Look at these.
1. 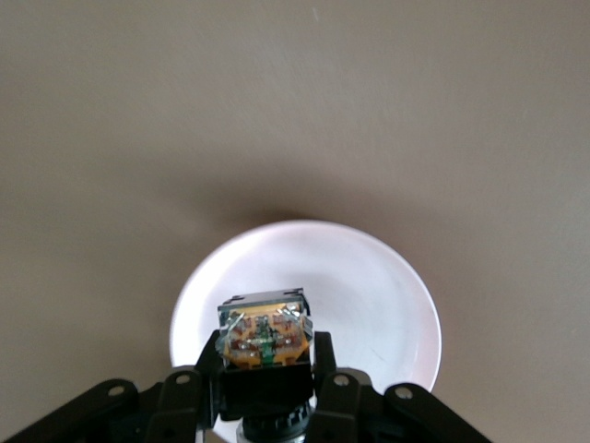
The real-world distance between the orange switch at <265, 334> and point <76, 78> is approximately 8.2 in.
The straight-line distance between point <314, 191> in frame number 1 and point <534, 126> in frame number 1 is 5.8 in.
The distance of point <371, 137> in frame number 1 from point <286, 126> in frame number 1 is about 2.2 in.
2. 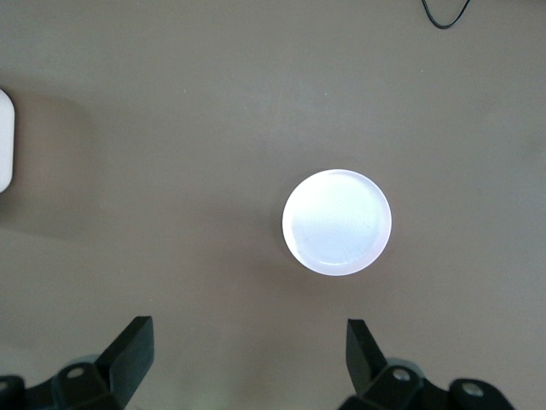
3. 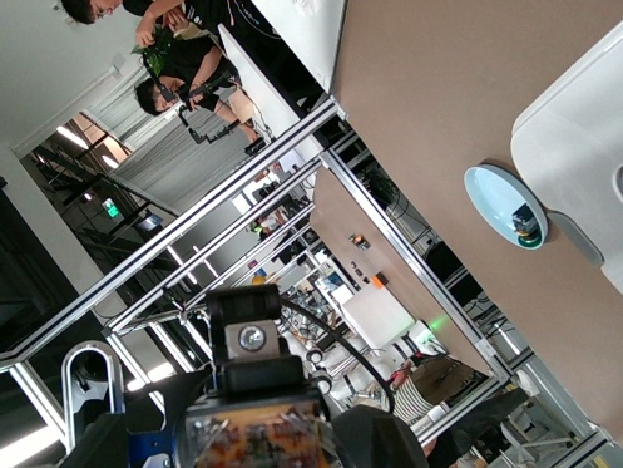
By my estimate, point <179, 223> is 55.0 in from the camera.
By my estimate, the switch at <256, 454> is 6.2 in from the camera.
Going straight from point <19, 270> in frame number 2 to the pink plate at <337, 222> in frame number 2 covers 24.3 in.
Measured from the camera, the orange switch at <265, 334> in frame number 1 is 5.3 in away.
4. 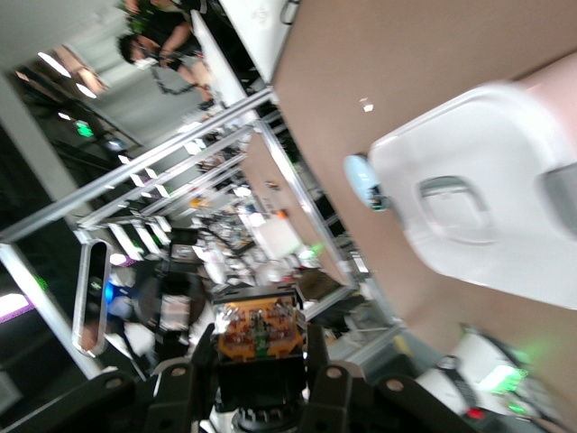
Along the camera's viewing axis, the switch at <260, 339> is 5.3 in out.
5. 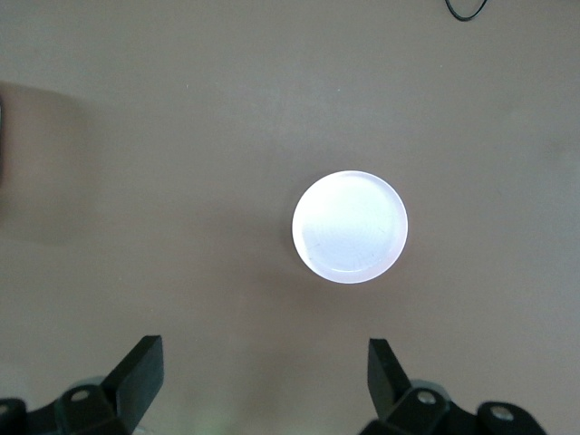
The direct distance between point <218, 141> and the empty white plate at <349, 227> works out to 10.0 in.
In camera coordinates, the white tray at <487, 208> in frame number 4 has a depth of 14.9 in.
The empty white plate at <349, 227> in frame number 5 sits 22.6 in from the camera.
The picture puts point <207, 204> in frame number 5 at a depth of 23.1 in.
